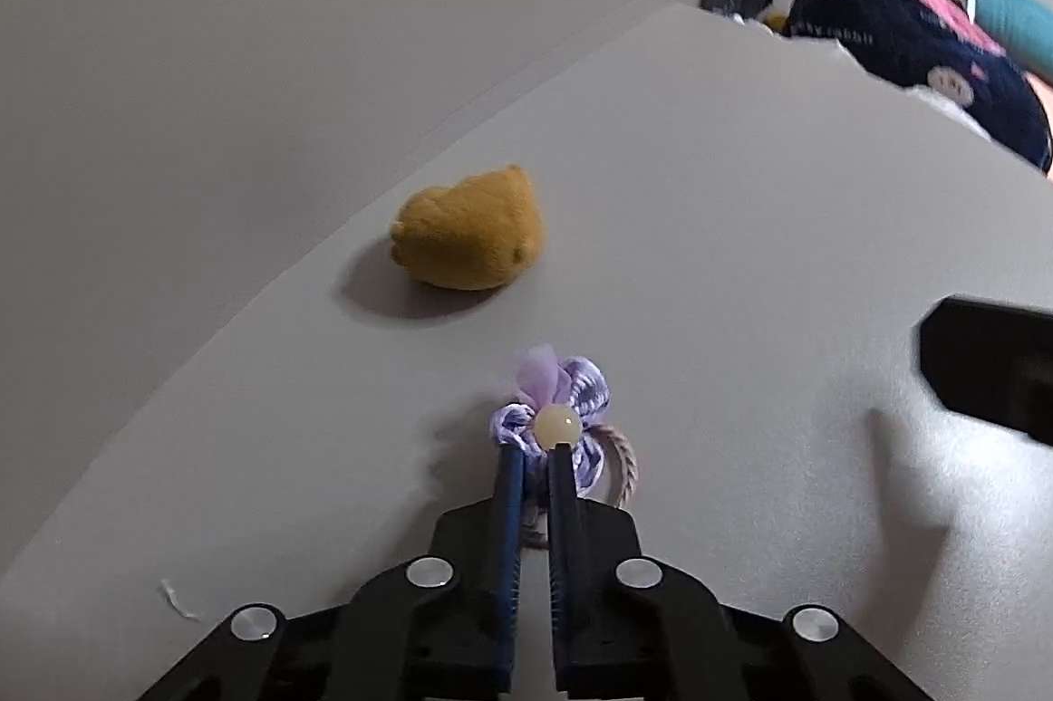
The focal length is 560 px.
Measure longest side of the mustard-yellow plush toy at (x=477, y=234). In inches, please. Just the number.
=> 1.9
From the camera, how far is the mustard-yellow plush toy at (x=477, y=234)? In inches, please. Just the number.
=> 6.3
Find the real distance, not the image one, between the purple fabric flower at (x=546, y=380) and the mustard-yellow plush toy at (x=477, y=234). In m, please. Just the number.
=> 0.053
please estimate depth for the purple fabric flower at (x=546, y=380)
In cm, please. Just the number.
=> 13.2
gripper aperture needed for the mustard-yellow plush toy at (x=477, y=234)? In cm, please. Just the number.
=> 3.3
